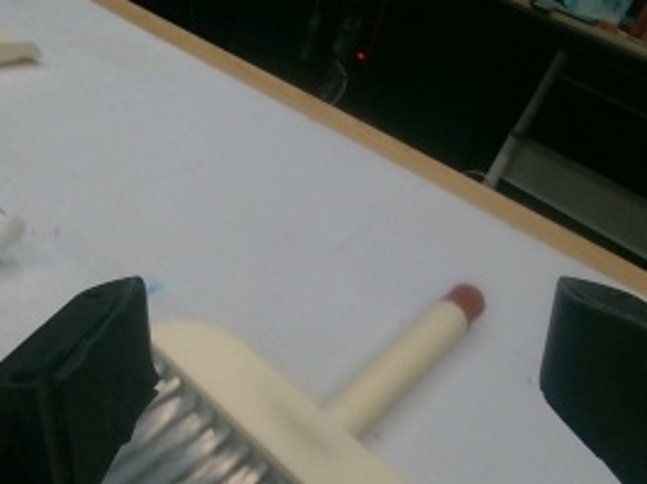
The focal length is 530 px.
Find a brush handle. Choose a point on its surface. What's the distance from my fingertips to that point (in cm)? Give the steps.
Where the fingertips would meet: at (347, 322), depth ≈ 11.2 cm
Brush handle: at (358, 407), depth ≈ 24.1 cm
Ahead = object depth − fingertip depth = 24.1 − 11.2 = 12.9 cm
Right of the fingertips ≈ 1.5 cm
Down from the fingertips ≈ 4.6 cm
Total distance = √(ahead² + right² + down²) = √(12.9² + 1.5² + 4.6²) = 13.8 cm
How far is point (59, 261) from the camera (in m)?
0.26
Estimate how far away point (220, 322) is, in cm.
25.9
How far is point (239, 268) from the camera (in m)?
0.29
